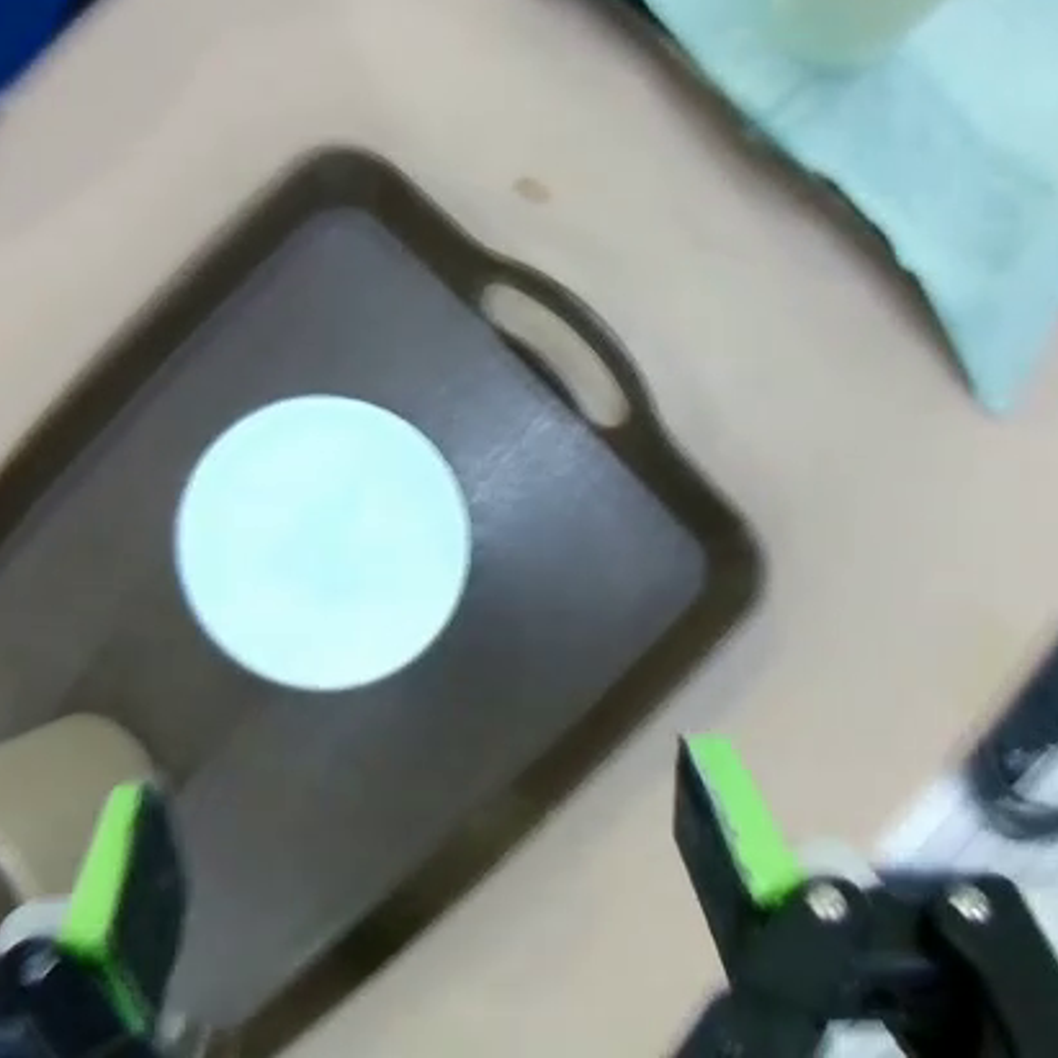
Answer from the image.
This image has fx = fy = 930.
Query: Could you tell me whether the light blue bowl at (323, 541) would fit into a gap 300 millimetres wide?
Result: Yes.
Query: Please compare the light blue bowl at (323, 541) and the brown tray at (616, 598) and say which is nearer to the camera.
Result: The light blue bowl.
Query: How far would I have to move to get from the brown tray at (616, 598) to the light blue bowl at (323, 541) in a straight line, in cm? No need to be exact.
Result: 14 centimetres.
